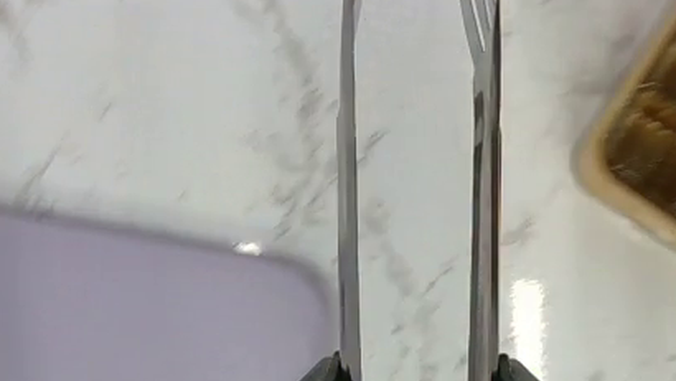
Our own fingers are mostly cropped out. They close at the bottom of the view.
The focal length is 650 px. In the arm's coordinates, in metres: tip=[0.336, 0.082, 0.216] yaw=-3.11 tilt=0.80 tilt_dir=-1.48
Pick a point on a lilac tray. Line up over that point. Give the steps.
Lilac tray: at (121, 352)
Going straight down, the gripper lands at: (445, 296)
Error right in the picture ≈ -0.183 m
Error up in the picture ≈ -0.032 m
Picture right, in the arm's axes = (cos(yaw), sin(yaw)) = (cos(-3.11), sin(-3.11)) = (-1.000, -0.032)
Picture up, in the arm's axes = (-sin(yaw), cos(yaw)) = (0.032, -1.000)
Move = error right × picture right + error up × picture up = -0.183 × (-1.000, -0.032) + (-0.032) × (0.032, -1.000) = (0.182, 0.038) m
Goal = tip + move = (0.336, 0.082) + (0.182, 0.038) = (0.518, 0.120) m
Distance to move = √(0.182² + 0.038²) = 0.186 m
Lined up to begin with (within 0.02 m)? 0.186 ≥ 0.02, so no
